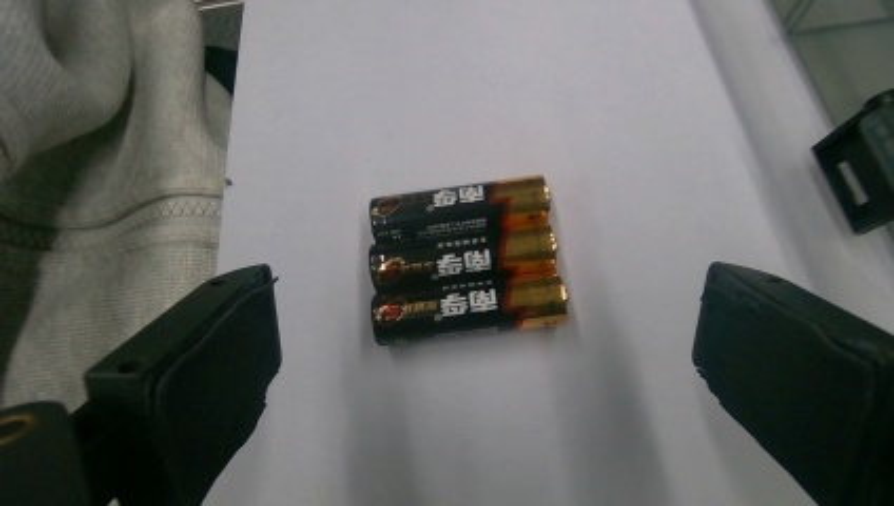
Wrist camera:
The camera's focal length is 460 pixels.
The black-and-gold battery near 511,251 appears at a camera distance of 0.118 meters.
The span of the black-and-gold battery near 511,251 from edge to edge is 0.011 meters.
